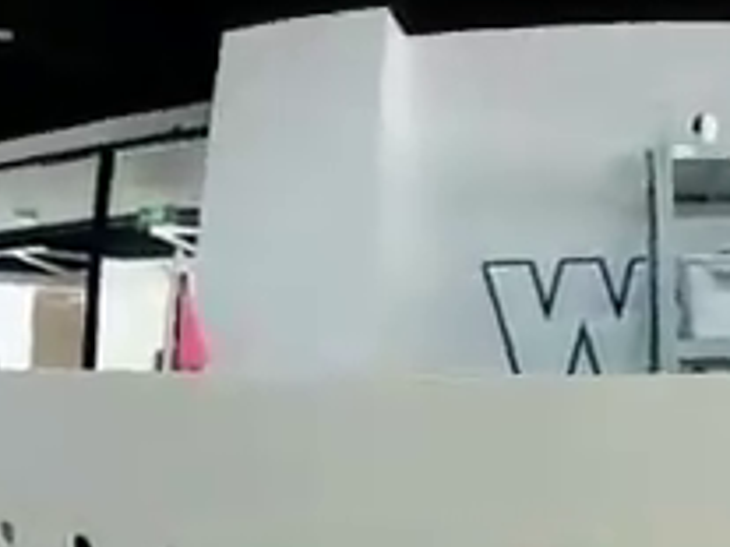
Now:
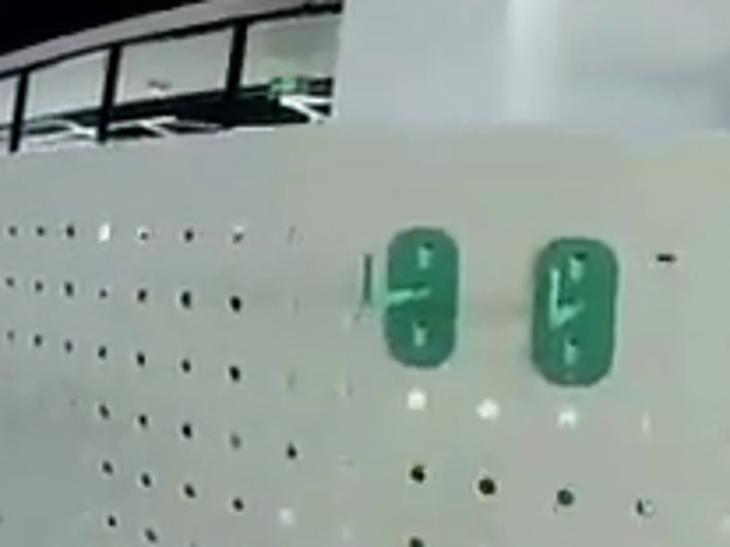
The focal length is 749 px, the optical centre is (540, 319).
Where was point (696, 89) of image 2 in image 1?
[574, 204]
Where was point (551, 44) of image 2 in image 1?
[423, 167]
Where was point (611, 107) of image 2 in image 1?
[487, 230]
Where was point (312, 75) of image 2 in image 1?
[179, 205]
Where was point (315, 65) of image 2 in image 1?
[183, 193]
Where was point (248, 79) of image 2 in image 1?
[116, 208]
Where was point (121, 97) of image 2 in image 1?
out of view
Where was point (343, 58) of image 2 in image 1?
[209, 188]
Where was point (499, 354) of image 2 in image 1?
out of view
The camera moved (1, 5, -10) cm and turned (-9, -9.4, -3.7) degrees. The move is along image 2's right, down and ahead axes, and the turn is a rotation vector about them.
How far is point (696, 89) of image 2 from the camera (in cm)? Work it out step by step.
Match in image 1: (574, 204)
Lens distortion: too large to triangulate
Depth ≈ 262.9 cm
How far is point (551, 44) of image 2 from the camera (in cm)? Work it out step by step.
Match in image 1: (423, 167)
Lens distortion: too large to triangulate
Depth ≈ 278.2 cm
